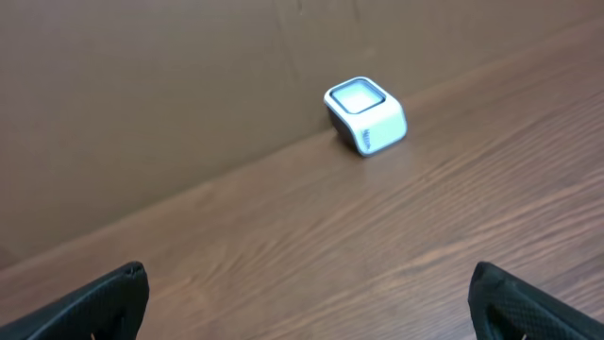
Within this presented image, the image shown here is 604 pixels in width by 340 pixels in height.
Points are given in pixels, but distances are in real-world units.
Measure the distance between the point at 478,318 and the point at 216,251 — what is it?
14.54 inches

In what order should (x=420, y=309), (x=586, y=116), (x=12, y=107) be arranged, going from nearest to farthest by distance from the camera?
1. (x=420, y=309)
2. (x=586, y=116)
3. (x=12, y=107)

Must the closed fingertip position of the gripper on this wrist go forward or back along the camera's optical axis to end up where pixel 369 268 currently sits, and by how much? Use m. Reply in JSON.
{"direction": "forward", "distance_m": 0.208}

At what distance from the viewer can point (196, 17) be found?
1.613 feet

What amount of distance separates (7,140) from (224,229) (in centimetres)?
40.2

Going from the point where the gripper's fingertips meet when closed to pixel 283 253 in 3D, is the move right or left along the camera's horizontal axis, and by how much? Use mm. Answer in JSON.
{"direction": "left", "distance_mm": 23}

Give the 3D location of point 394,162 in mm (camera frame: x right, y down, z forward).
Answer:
(131, -12, 446)

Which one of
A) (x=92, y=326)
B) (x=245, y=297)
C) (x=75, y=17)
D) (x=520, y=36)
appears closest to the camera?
(x=92, y=326)

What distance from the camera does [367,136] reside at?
47.1 centimetres

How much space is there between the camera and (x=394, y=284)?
279mm

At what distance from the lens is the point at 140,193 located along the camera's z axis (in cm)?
59.4

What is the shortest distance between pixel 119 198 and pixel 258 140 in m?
0.290

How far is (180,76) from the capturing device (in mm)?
523

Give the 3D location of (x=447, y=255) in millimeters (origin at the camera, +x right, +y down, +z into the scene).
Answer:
(136, 79, 287)

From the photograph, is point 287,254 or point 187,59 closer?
point 287,254

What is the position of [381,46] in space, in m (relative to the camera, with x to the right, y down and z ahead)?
(0.150, -0.239, 0.588)

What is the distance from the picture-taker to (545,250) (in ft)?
0.853

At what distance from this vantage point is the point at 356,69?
0.594 m

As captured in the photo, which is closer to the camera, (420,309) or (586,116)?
(420,309)

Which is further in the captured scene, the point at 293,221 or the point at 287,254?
the point at 293,221

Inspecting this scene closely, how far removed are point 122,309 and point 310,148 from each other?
0.505 meters

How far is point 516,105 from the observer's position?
0.469 metres

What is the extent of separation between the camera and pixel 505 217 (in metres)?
0.302

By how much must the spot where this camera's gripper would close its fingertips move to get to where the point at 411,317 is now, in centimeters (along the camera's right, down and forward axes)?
(8.9, 8.6, 15.4)

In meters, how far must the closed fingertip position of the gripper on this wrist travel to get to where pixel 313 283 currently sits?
0.230

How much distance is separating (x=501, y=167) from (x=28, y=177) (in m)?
0.741

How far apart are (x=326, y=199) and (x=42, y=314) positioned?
1.224 feet
